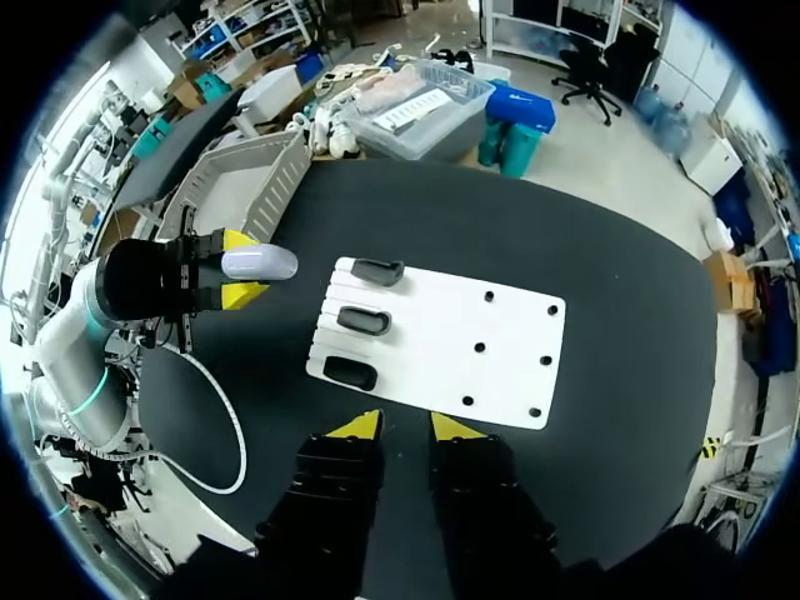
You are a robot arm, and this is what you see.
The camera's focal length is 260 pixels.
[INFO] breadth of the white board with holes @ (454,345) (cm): 15.8
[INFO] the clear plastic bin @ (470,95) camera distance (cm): 53.2
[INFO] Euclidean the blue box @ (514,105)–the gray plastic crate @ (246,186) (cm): 109.2
